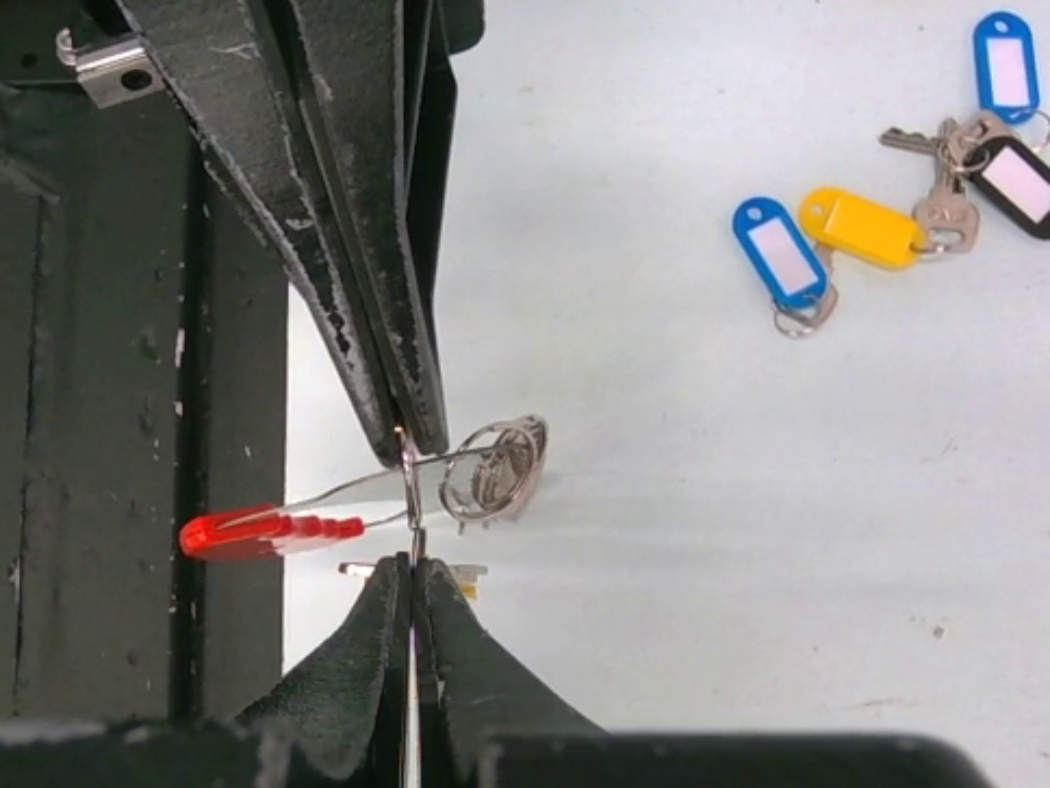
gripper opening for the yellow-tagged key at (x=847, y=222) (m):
0.02
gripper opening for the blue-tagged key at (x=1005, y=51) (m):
0.02
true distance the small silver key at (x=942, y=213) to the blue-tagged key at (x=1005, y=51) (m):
0.07
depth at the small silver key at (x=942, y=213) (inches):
13
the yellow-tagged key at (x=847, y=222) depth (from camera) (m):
0.33
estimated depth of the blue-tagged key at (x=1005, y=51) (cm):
33
